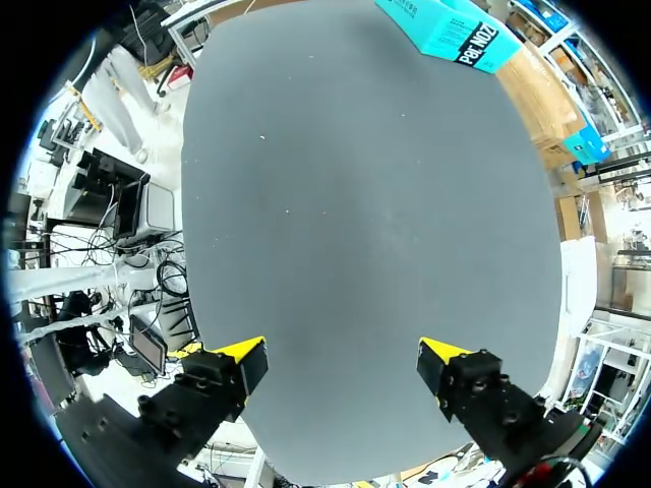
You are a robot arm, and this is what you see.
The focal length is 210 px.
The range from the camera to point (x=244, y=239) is 239 millimetres.
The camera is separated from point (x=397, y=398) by 254 millimetres.
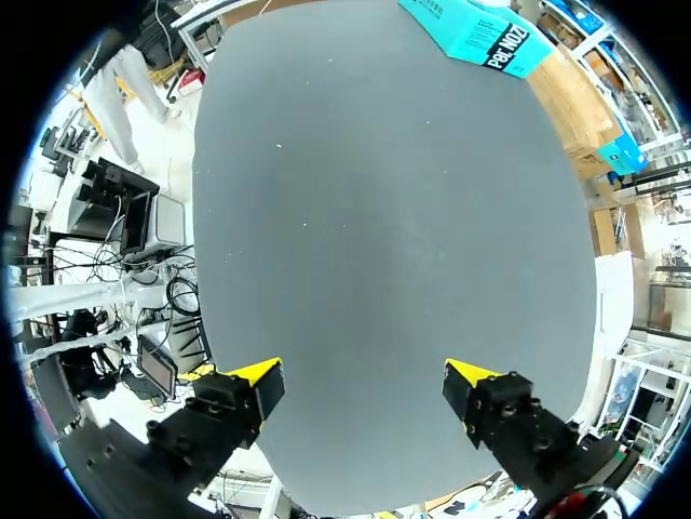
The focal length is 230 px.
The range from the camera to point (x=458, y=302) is 255 millimetres.
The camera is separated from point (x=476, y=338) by 257 millimetres.
